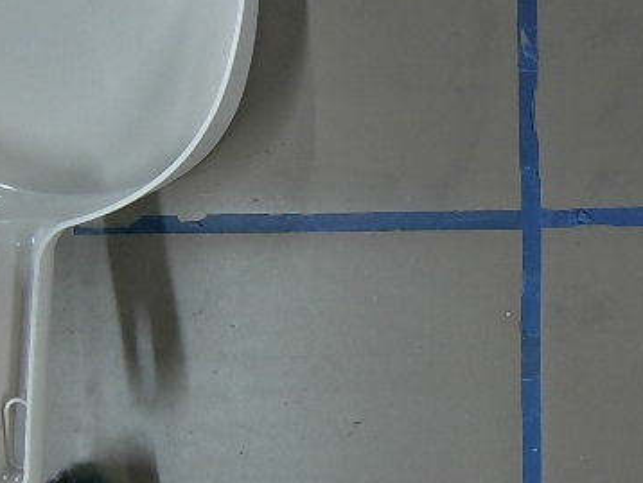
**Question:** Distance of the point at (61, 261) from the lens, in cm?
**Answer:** 48.2 cm

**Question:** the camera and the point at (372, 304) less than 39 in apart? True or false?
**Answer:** true

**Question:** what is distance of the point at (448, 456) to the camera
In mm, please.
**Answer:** 447 mm

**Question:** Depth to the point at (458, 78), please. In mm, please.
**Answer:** 429 mm

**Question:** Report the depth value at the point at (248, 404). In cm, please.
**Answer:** 46.6 cm

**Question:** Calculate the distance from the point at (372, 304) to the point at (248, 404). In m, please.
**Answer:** 0.090 m

